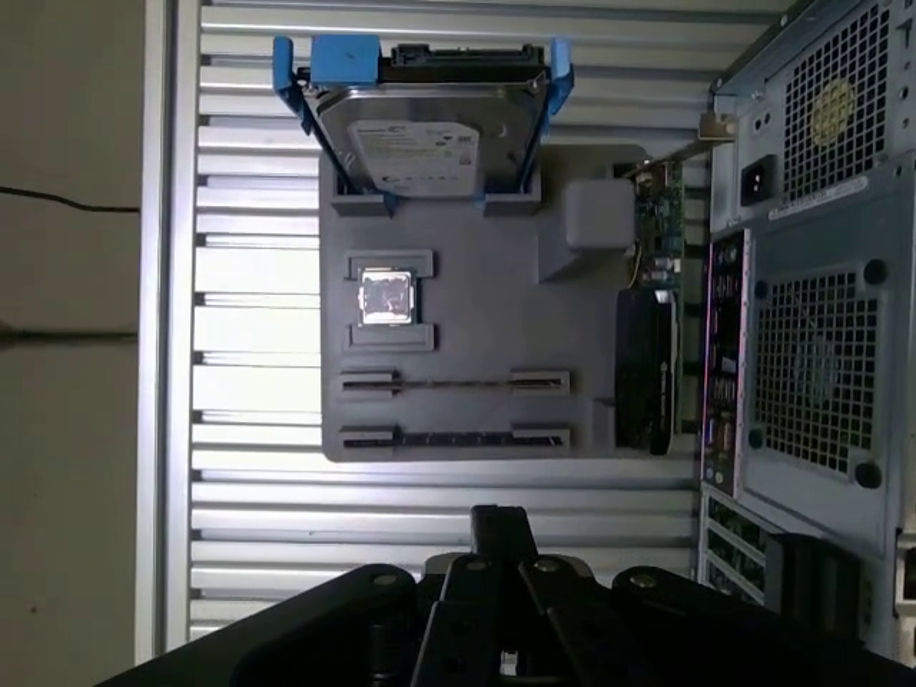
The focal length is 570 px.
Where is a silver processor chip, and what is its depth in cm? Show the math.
Location: (387, 289)
Edges: (358, 297), (414, 297)
Size in the image = 414 - 358 = 56 px
Physical size ≈ 3.5 cm
Distance from the camera = focal length × physical size / size in the image = 570 × 3.5 / 56 = 35.6 cm
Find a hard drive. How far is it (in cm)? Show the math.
Location: (421, 122)
Edges: (298, 114), (547, 120)
Size in the image = √((547 - 298)² + (120 - 114)²) = 249 px
Physical size ≈ 10.8 cm
Distance from the camera = focal length × physical size / size in the image = 570 × 10.8 / 249 = 24.7 cm
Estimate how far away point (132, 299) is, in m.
1.214
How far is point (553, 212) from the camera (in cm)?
37.0
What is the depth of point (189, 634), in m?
0.385
